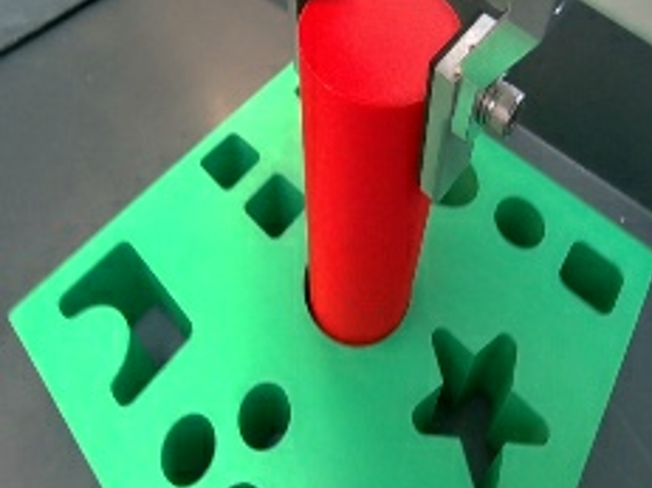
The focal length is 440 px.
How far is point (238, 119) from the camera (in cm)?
27.3
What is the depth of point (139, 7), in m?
0.422
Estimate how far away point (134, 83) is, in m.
0.366
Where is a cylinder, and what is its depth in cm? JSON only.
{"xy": [368, 40], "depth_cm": 13.3}
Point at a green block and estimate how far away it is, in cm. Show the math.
Pixel: (151, 404)
Endpoints: (68, 260), (588, 448)
Size in the image = √((588 − 68)² + (448 − 260)²) = 553 px
Real size ≈ 25.1 cm
Distance = focal length × real size ÷ size in the image = 440 × 25.1 ÷ 553 = 20.0 cm
